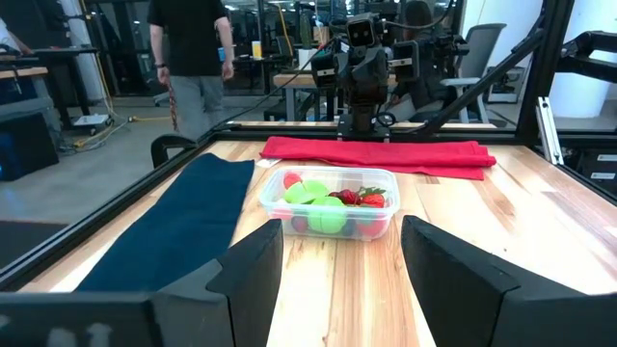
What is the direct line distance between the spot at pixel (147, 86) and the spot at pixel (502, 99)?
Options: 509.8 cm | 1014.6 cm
509.8 cm
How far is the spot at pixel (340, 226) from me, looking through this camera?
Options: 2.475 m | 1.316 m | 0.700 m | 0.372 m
0.372 m
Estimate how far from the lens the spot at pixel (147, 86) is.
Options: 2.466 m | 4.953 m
4.953 m
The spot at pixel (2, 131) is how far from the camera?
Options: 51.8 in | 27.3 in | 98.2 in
98.2 in
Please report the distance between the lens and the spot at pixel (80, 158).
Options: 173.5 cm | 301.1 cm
301.1 cm
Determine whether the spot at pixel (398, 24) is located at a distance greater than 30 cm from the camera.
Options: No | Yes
Yes
